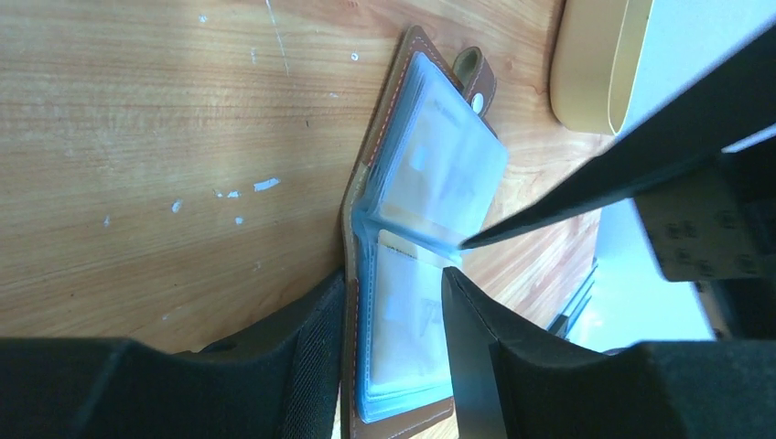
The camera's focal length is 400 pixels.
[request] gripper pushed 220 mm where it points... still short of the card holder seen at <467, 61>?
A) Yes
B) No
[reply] B)
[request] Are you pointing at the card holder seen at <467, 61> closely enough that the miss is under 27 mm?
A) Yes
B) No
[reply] B)
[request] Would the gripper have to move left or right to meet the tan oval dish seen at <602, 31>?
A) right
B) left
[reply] A)
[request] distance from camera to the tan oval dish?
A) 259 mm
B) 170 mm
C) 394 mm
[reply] A)
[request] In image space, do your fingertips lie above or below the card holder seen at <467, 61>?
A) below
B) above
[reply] A)
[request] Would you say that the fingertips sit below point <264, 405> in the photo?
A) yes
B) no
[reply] B)
